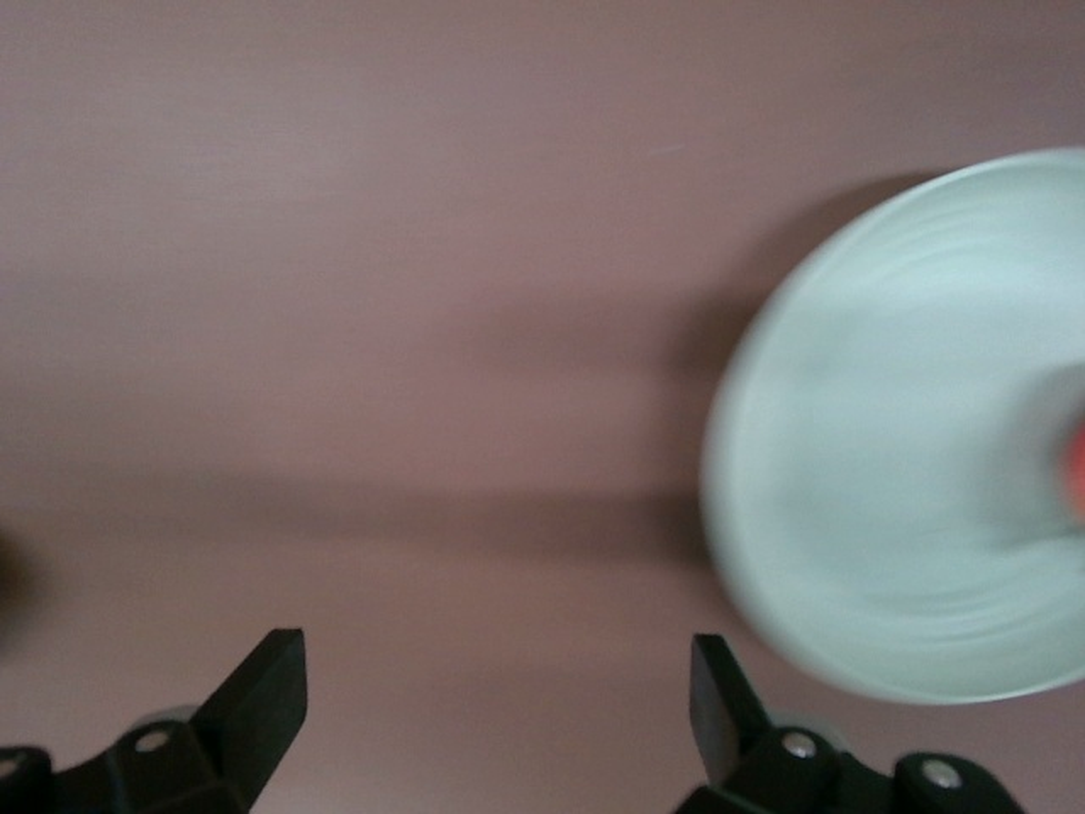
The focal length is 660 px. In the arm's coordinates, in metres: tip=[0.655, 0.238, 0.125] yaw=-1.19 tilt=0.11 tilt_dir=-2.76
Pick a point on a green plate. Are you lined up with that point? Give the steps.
Green plate: at (897, 424)
Going straight down, the gripper lands at: (518, 483)
Offset right in the picture ≈ 0.159 m
Offset up in the picture ≈ 0.026 m
Picture right, in the arm's axes = (cos(yaw), sin(yaw)) = (cos(-1.19), sin(-1.19)) = (0.372, -0.928)
Picture up, in the arm's axes = (-sin(yaw), cos(yaw)) = (0.928, 0.372)
Move = offset right · picture right + offset up · picture up = 0.159 · (0.372, -0.928) + 0.026 · (0.928, 0.372) = (0.083, -0.138) m
Target = tip + move = (0.655, 0.238) + (0.083, -0.138) = (0.738, 0.100) m
Length of the move = √(0.083² + (-0.138)²) = 0.161 m
Lined up (within 0.02 m)? 0.161 ≥ 0.02, so no
